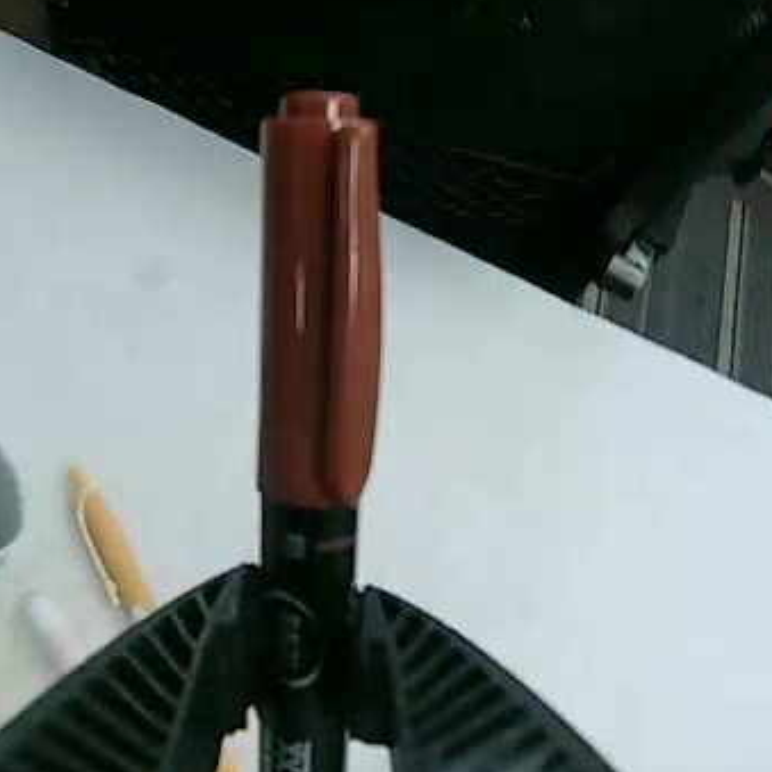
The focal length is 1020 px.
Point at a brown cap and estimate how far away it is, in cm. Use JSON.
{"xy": [319, 151], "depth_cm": 11.3}
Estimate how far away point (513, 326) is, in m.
0.532
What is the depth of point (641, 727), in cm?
43.7
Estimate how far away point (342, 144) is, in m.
0.113
